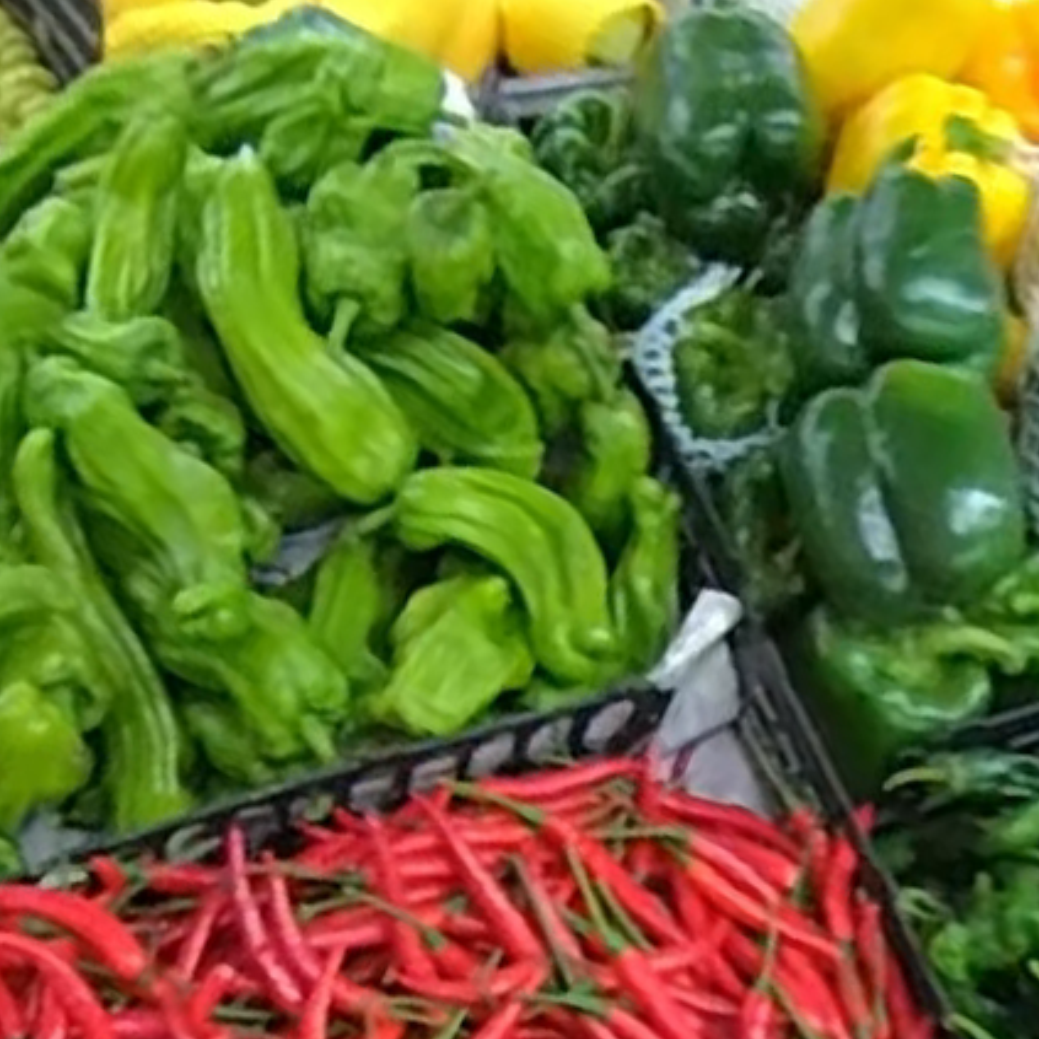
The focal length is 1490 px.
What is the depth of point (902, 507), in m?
0.59
